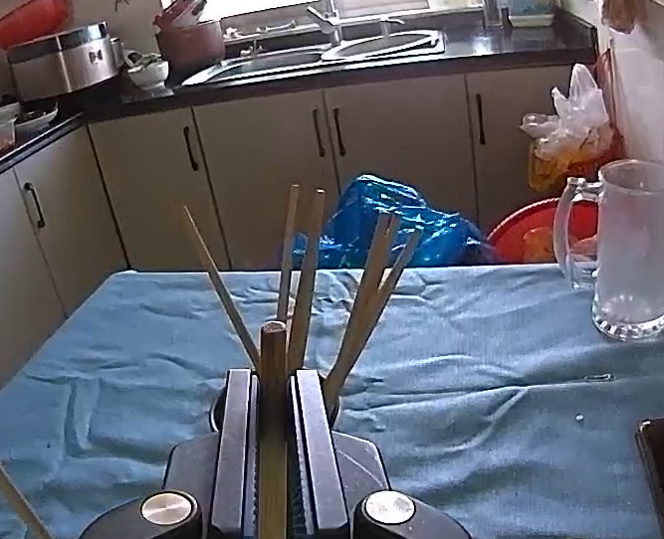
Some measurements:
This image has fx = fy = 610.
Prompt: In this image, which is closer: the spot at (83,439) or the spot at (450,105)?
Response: spot at (83,439)

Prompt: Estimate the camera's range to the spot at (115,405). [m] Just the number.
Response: 0.549

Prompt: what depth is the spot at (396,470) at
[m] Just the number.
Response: 0.445

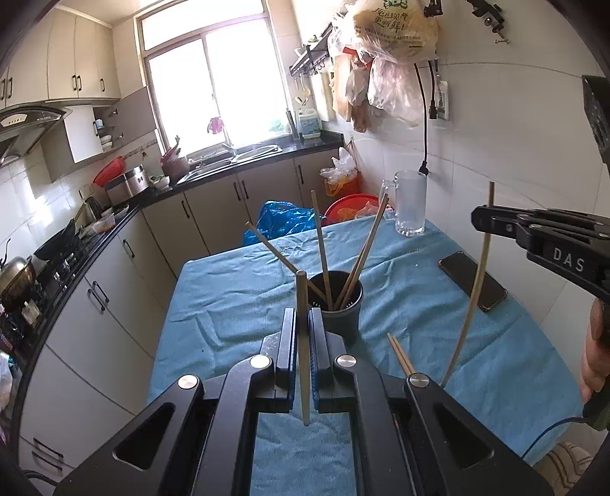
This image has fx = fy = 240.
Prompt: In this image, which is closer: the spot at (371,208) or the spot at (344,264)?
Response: spot at (344,264)

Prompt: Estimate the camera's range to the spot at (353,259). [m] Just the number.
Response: 0.519

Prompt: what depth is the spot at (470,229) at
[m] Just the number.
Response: 0.568

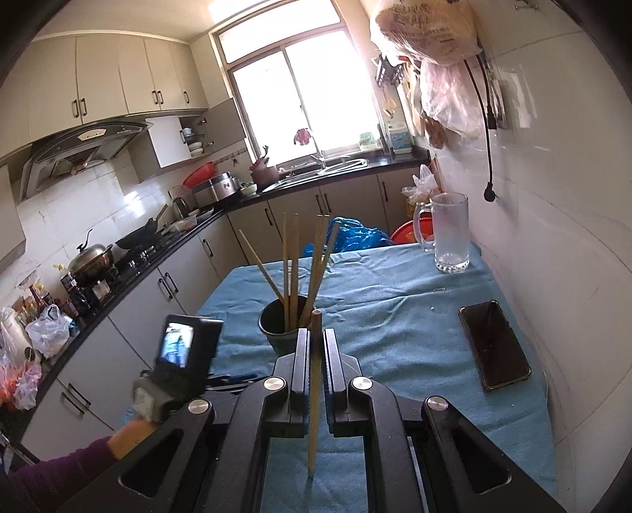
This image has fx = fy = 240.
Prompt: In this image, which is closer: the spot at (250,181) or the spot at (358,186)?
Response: spot at (358,186)

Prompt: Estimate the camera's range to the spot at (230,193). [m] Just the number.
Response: 1.672

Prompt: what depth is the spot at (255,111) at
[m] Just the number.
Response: 1.798

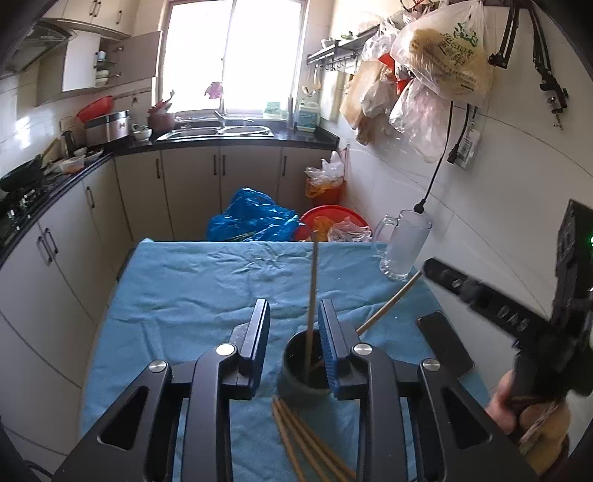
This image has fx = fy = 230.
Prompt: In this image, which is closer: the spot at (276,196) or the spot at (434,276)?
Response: spot at (434,276)

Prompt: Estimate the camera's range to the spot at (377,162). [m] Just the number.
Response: 0.914

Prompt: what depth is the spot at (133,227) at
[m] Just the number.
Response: 1.358

